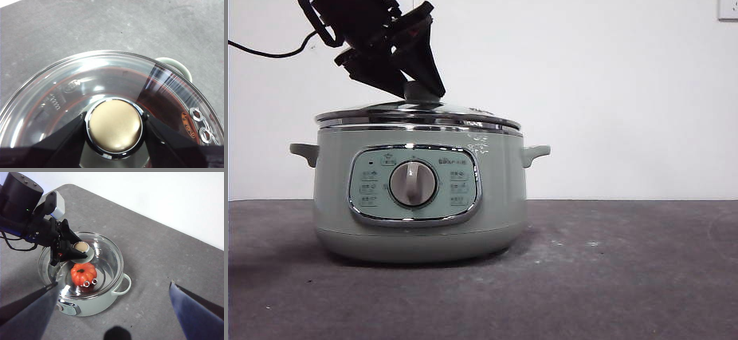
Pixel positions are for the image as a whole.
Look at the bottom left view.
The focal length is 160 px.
**Question:** How far into the scene is the pot near (101, 301), counting from the camera?
**Answer:** 43.1cm

**Question:** how far forward must the claw go to be level with the lid near (101, 254)
**Answer:** 40.1cm

**Question:** Is the orange pumpkin near (83, 272) less than 20cm away from the gripper tips or not? Answer yes or no.
**Answer:** no

**Question:** Can you see if the pot near (101, 301) is left of the fingertips? Answer yes or no.
**Answer:** yes

